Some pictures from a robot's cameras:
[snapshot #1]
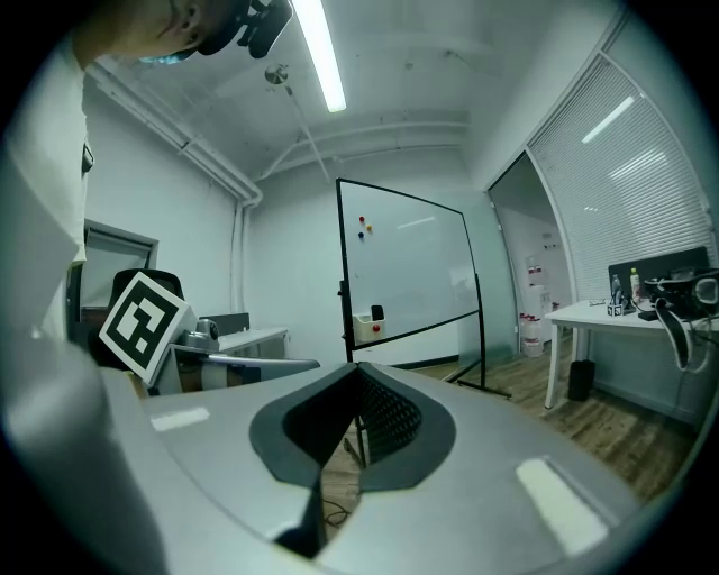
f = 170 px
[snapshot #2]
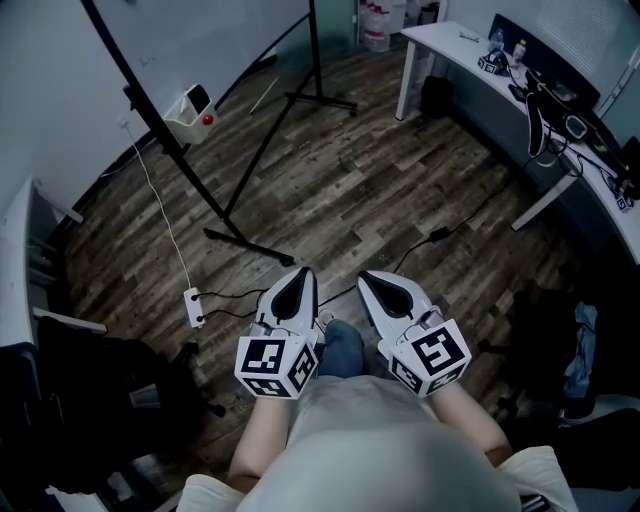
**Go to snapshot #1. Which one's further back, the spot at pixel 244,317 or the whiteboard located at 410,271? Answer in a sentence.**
Comparing the spot at pixel 244,317 with the whiteboard located at 410,271, the object at greater depth is the spot at pixel 244,317.

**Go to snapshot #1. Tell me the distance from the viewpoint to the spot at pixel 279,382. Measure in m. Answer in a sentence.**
The camera sees the spot at pixel 279,382 at a depth of 0.07 meters.

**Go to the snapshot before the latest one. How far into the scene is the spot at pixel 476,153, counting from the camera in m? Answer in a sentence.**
From the lens, the spot at pixel 476,153 is about 1.93 meters away.

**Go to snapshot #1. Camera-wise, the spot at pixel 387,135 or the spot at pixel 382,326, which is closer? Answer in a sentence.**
From the camera's viewpoint, the closer of the spot at pixel 387,135 and the spot at pixel 382,326 is the spot at pixel 382,326.

